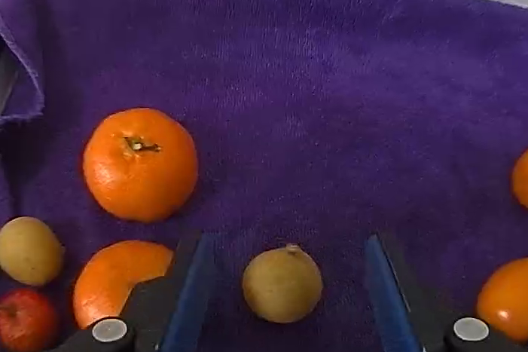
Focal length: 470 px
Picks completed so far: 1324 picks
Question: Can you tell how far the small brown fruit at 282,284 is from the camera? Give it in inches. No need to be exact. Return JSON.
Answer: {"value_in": 6}

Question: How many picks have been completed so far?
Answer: 1324 picks

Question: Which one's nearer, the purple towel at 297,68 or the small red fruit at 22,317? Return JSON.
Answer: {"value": "small red fruit"}

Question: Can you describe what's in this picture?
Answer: Several orange, tan and red fruits lie on a soft purple cloth, with a gripper's two blue-lined fingers reaching in from the bottom.

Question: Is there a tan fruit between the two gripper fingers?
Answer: Yes, a round tan fruit sits between them.

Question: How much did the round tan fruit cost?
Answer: Can't tell from the photo.

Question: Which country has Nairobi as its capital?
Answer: Nairobi is the capital of Kenya.

